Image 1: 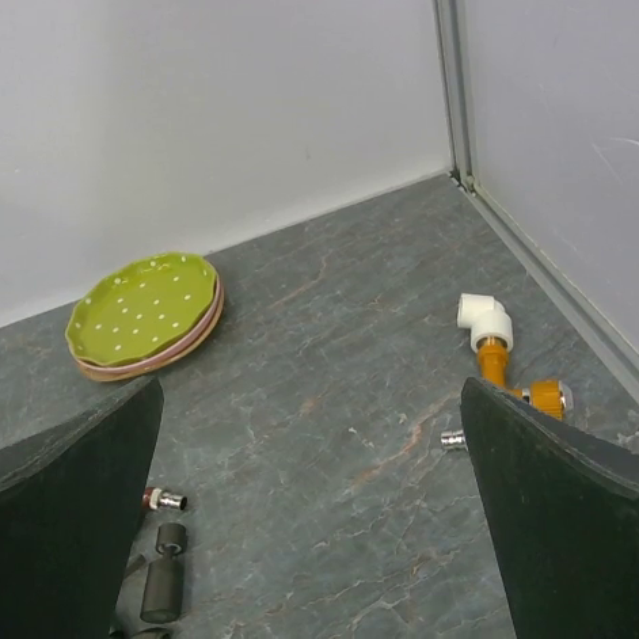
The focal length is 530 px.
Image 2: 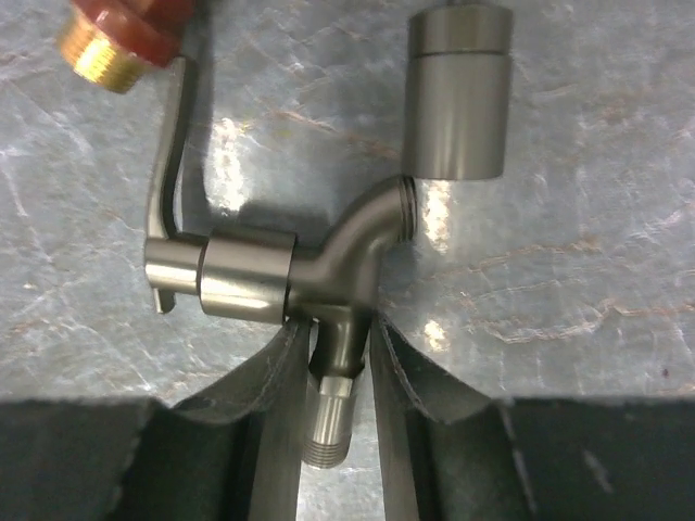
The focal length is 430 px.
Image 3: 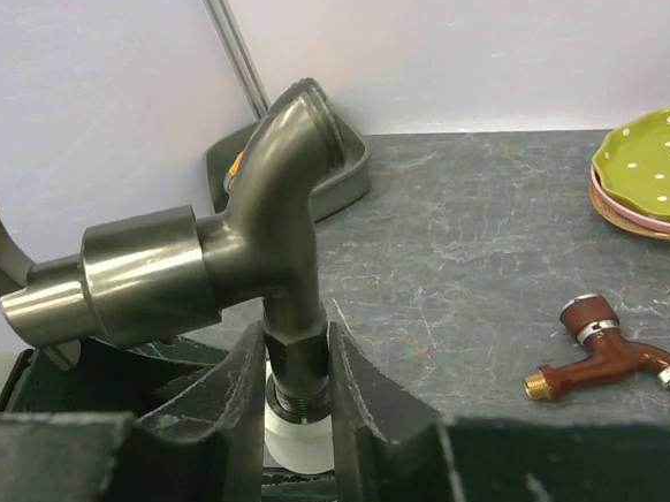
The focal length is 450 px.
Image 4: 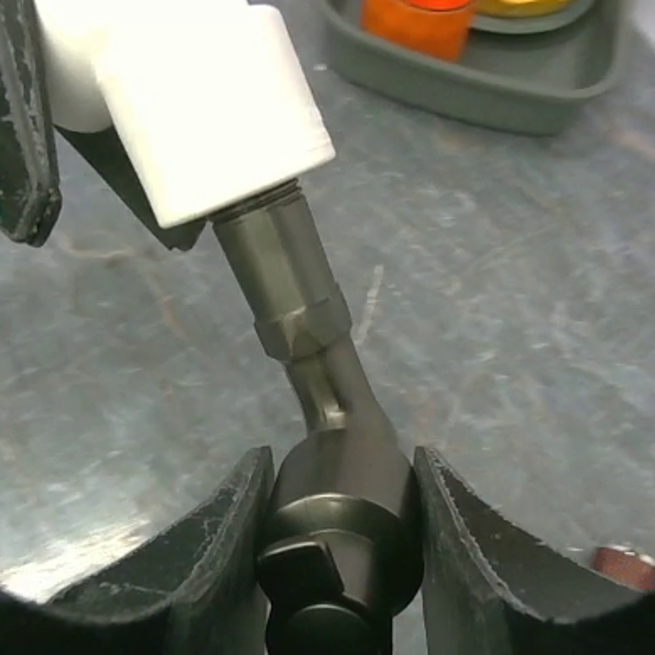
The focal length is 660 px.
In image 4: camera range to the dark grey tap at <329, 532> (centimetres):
11.4
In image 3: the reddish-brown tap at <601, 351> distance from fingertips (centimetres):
30.3
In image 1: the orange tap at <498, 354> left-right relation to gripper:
right
